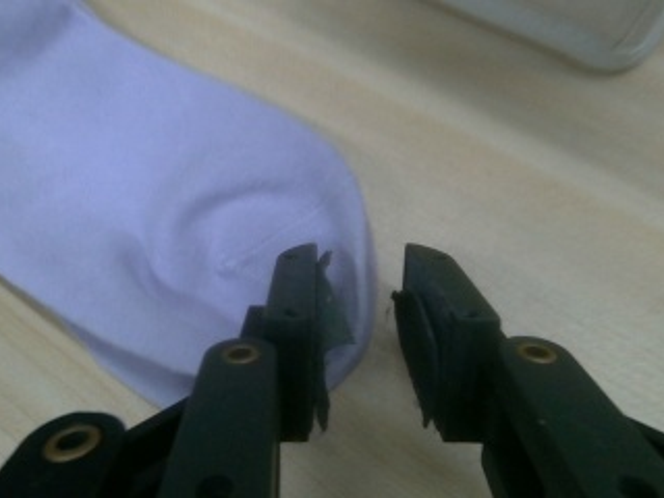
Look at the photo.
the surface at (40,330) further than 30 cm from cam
No
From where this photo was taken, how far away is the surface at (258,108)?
12.3 cm
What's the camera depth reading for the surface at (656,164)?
12.6 cm
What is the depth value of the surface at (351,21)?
15.0 cm
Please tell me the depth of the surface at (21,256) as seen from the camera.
11.8 cm
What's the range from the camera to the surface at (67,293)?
11.2 cm
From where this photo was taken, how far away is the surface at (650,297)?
11.6 cm
